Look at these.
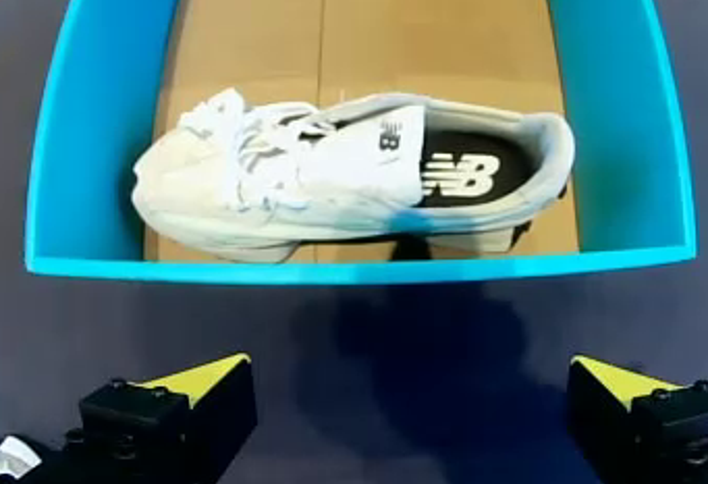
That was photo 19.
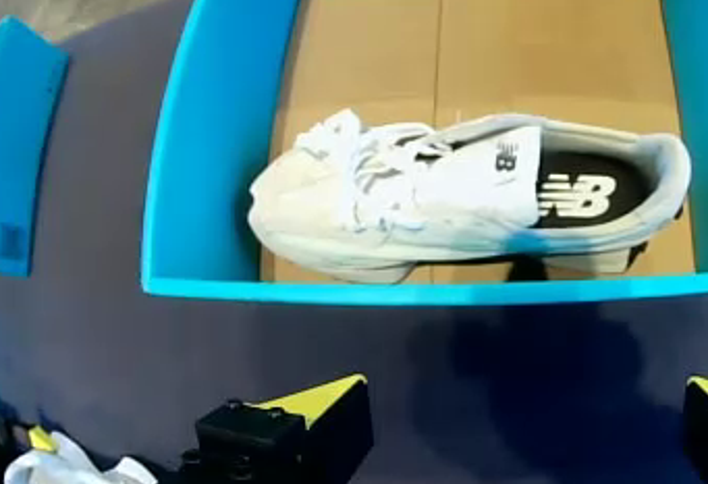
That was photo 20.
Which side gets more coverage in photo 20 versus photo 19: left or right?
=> left
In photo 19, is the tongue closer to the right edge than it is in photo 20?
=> no
